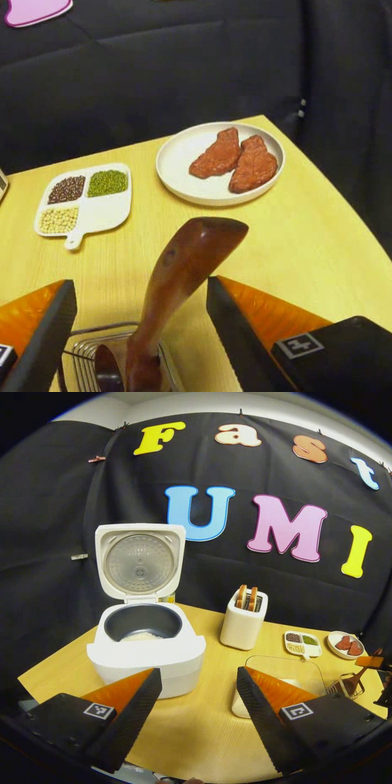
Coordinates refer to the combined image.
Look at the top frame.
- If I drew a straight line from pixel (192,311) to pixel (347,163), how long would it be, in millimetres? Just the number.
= 677
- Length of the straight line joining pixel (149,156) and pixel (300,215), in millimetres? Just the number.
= 281
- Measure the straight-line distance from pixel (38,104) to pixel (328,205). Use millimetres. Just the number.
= 582
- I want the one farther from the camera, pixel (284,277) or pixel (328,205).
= pixel (328,205)
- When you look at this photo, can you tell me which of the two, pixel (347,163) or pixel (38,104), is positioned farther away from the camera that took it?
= pixel (347,163)
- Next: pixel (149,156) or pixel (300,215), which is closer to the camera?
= pixel (300,215)
